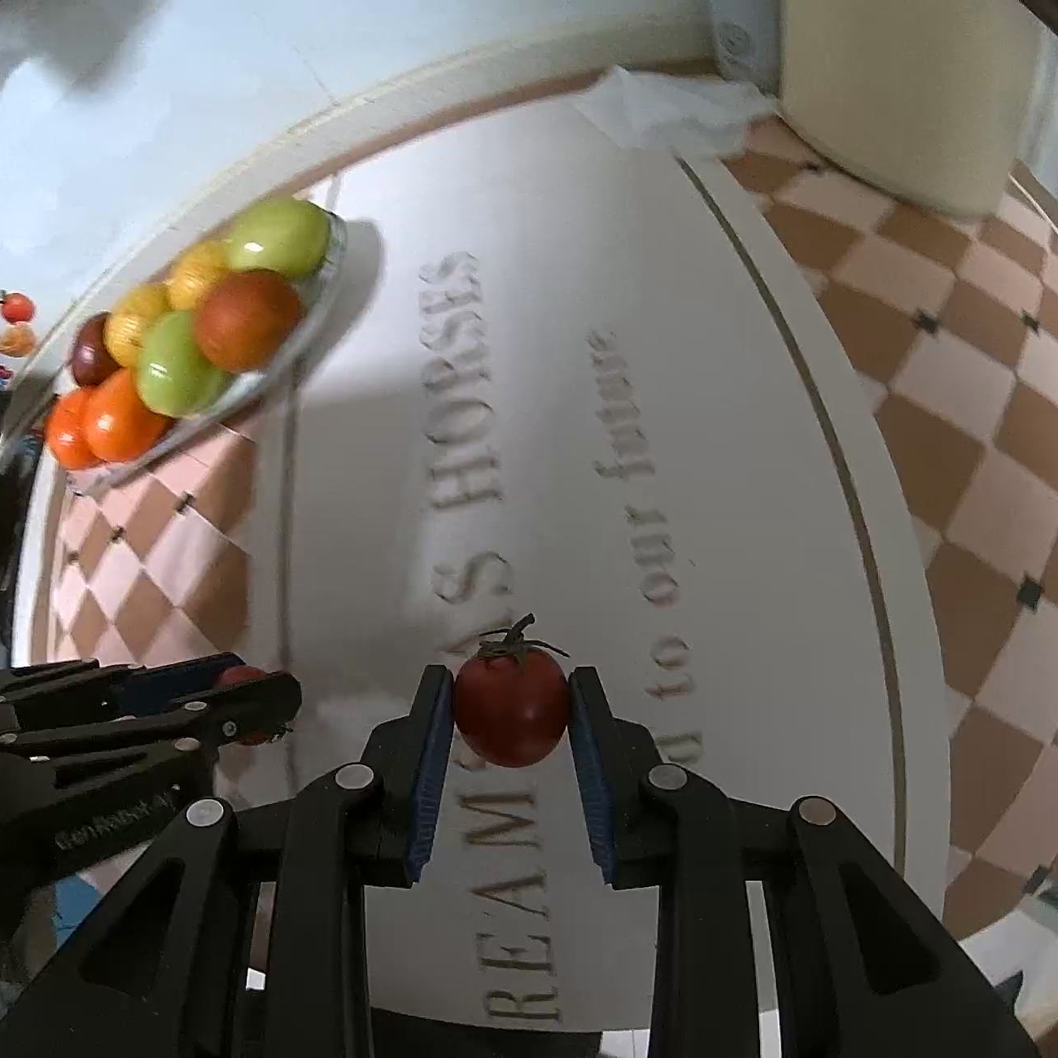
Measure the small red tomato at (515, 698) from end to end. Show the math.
True span ≈ 2.8 cm
Edge pixels: (477, 652), (555, 745)
Span in pixels = √((555 - 477)² + (745 - 652)²) = 121 px
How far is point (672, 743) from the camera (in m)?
0.14
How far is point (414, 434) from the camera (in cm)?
19.9
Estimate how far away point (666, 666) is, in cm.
14.9
